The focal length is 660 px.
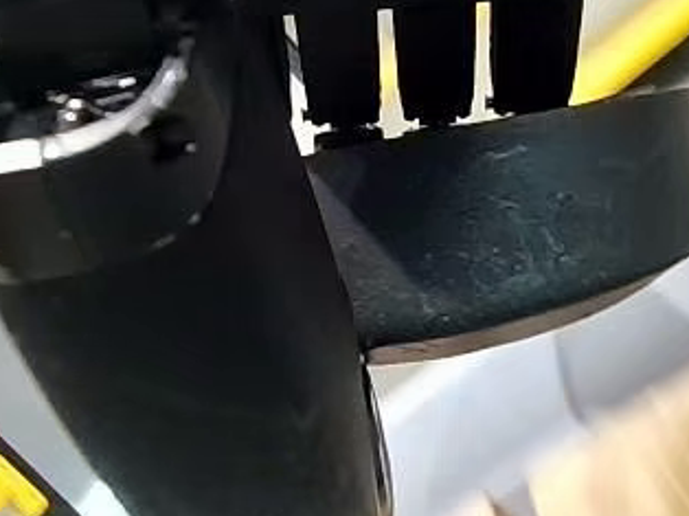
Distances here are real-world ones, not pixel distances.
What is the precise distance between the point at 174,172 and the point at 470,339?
0.158 ft

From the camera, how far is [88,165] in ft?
0.20

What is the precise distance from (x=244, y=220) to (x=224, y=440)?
2.5 cm

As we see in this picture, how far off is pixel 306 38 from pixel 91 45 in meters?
0.05

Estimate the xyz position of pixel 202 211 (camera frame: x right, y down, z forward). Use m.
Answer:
(-0.014, -0.005, 0.067)

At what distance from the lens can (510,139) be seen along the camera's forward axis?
0.09 metres

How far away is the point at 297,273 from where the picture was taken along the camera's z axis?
75 mm

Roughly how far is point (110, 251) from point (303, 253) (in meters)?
0.02

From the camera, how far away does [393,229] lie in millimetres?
89

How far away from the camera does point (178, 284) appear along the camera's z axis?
0.227 feet

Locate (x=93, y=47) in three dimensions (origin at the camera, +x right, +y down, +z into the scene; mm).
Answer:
(-24, -20, 62)

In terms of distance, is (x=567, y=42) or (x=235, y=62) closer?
(x=235, y=62)

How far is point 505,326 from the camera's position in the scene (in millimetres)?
91

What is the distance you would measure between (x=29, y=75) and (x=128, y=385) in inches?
1.35

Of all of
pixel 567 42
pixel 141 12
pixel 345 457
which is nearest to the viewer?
pixel 141 12

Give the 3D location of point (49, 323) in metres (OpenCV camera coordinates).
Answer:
(-0.031, 0.007, 0.072)

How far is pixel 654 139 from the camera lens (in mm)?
96

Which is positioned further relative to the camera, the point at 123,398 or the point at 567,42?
the point at 567,42

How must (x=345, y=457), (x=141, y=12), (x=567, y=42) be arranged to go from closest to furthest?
1. (x=141, y=12)
2. (x=345, y=457)
3. (x=567, y=42)

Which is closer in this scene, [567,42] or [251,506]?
[251,506]

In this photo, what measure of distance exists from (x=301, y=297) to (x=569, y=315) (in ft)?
0.13

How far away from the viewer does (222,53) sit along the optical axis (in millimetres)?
64

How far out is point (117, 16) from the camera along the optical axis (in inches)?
2.34
